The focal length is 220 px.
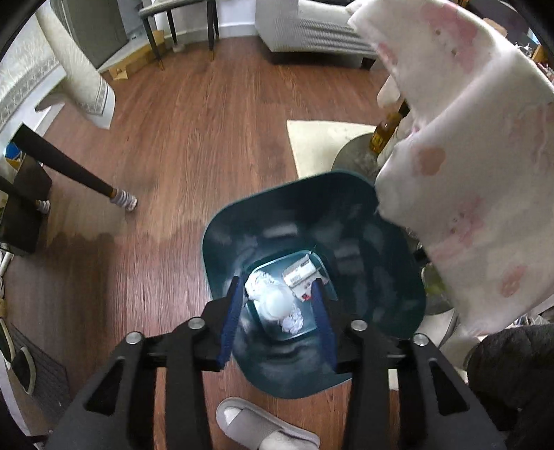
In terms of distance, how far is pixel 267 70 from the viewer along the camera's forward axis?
0.835 metres

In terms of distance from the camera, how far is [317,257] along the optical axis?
19.39 inches

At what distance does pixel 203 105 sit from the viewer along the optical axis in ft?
2.330

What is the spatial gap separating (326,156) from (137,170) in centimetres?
60.9

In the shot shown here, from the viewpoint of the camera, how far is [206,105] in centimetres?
70.9

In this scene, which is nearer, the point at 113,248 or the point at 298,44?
the point at 113,248

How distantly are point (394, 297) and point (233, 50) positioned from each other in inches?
54.20

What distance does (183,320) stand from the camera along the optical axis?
0.436 m

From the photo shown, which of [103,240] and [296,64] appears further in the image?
[296,64]

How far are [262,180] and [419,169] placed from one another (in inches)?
18.88

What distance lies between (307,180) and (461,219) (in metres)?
0.175

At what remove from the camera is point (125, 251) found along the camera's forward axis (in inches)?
19.05

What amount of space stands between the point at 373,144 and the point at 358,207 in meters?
0.275

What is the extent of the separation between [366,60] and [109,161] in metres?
1.391

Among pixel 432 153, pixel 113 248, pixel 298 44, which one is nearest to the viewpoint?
pixel 432 153

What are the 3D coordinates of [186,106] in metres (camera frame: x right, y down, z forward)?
(-0.357, -0.468, 0.707)

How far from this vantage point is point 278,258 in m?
0.487

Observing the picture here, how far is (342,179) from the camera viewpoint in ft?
0.866

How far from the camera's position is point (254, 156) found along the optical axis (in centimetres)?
61.5

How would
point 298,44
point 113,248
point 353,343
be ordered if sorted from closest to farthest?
point 353,343, point 113,248, point 298,44

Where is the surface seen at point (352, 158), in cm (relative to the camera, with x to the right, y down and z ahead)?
(17.6, -15.6, 46.6)

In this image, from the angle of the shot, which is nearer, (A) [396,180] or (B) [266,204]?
(A) [396,180]

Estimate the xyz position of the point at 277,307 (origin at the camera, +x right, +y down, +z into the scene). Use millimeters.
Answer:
(1, 175, 438)
